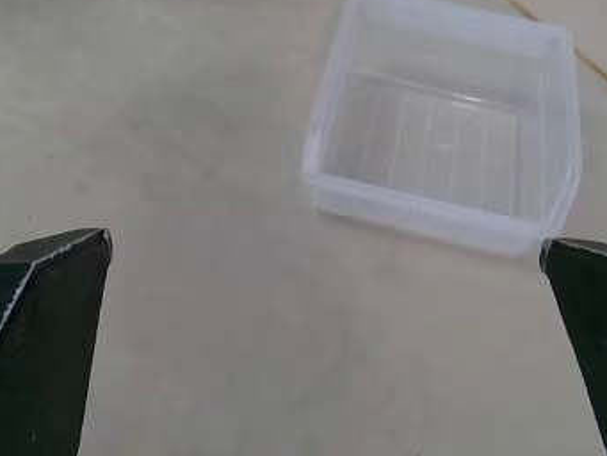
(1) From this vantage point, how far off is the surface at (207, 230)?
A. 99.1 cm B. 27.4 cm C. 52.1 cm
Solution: B.
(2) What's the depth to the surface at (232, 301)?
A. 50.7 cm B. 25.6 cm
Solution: B.
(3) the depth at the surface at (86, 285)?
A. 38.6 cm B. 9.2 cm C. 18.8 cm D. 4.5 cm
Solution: B.
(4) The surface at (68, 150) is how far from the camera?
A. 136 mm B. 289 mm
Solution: B.
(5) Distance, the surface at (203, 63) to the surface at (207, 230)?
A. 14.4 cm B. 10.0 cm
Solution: B.
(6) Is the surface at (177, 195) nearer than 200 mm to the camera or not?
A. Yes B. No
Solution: B.
